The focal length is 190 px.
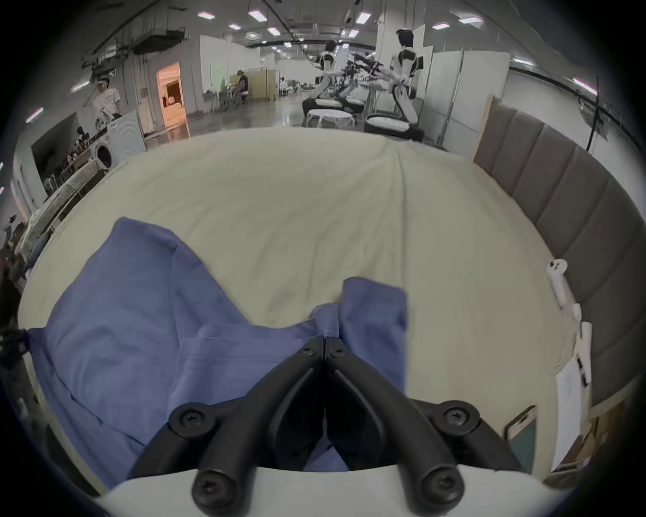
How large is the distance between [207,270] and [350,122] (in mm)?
1333

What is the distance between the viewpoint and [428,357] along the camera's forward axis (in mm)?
161

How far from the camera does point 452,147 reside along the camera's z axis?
2101 mm

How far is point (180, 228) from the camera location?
0.852ft

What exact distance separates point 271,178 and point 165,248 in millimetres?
242

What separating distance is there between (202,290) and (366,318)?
16.5cm

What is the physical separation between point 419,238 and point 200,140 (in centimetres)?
94.9

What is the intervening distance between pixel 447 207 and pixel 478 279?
18.5 cm

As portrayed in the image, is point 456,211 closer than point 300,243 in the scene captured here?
No

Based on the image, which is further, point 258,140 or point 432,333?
point 258,140

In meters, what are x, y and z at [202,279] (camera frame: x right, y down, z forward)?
(-0.130, 0.023, 0.181)

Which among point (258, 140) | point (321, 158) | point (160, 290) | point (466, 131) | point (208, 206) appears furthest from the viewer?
point (466, 131)

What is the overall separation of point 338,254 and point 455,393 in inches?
8.42

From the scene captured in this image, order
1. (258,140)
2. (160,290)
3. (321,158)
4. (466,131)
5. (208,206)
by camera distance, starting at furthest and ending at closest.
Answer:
(466,131) > (258,140) > (321,158) > (208,206) > (160,290)

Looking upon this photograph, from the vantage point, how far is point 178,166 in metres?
0.448

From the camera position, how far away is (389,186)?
1.208ft

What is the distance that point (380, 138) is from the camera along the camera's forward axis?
2.185ft

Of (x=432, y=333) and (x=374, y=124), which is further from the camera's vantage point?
(x=374, y=124)

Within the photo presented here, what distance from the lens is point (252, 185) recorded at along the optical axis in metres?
0.345

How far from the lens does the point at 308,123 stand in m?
1.141

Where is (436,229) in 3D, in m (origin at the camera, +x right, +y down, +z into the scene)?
(0.195, -0.051, 0.289)

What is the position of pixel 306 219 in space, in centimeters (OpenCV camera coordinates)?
(-2.4, -5.9, 28.2)

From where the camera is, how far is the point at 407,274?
0.226m
